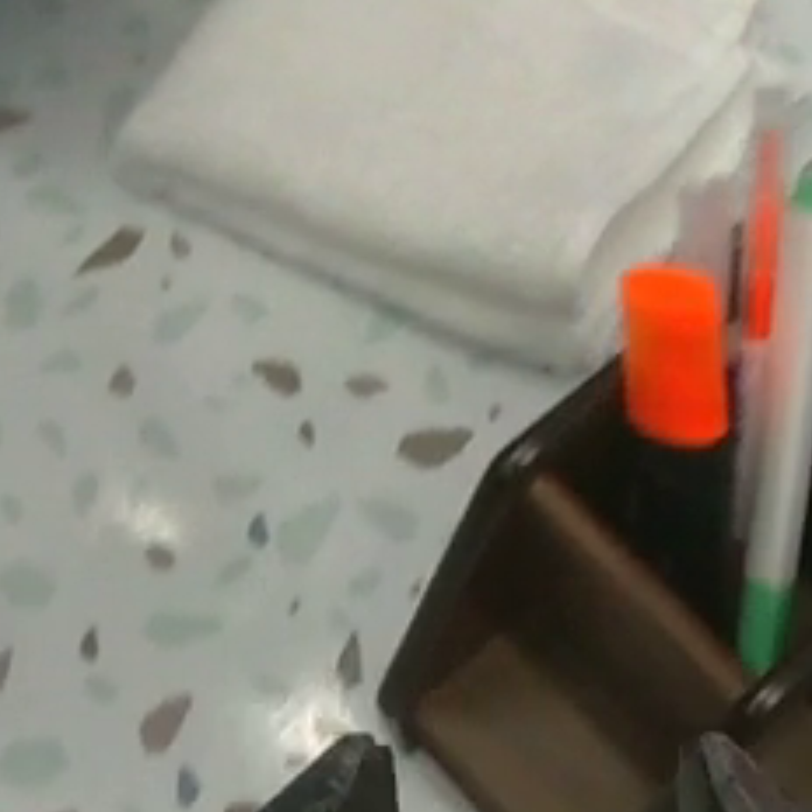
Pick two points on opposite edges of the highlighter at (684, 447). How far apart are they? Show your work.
True size ≈ 2.1 cm
Edges: (632, 449), (730, 446)
Apparent size = √((730 − 632)² + (449 − 446)²) = 98 px
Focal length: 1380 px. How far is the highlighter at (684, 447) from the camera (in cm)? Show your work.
Distance from the camera = focal length × true size ÷ apparent size = 1380 × 2.1 ÷ 98 = 29.6 cm
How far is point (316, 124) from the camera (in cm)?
46.0
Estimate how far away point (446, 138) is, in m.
0.460
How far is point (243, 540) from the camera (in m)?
0.441
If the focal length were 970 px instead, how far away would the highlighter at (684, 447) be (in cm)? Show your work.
Distance from the camera = focal length × true size ÷ apparent size = 970 × 2.1 ÷ 98 = 20.8 cm
